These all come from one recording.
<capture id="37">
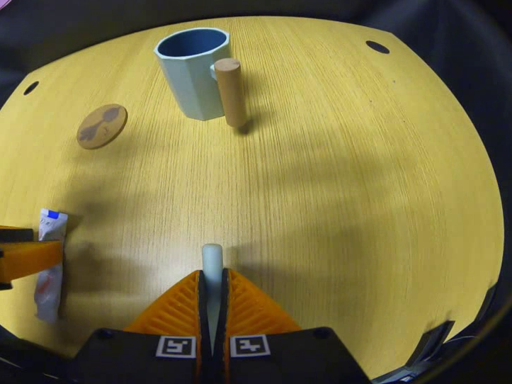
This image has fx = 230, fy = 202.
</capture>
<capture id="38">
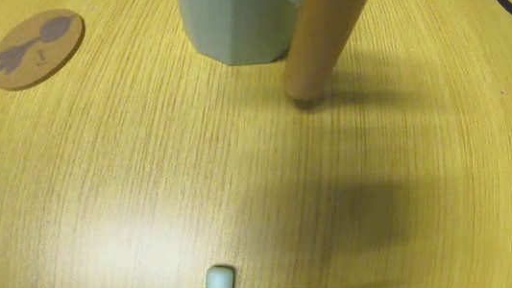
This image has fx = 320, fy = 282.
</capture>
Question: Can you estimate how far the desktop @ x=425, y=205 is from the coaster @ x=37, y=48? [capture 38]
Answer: 29.3 cm

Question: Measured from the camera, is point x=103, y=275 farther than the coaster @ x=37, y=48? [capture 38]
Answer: No

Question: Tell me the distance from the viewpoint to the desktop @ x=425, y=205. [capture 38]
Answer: 16.1 cm

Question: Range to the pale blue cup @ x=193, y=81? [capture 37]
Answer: 19.4 cm

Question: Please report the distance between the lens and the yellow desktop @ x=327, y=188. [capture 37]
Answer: 22.1 cm

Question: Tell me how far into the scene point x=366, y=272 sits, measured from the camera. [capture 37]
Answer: 19.0 cm

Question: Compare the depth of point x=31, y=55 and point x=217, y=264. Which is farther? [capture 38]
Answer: Point x=31, y=55

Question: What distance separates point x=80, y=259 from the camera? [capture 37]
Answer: 18.6 cm

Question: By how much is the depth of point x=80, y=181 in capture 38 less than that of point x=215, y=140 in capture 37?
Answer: 9.2 cm

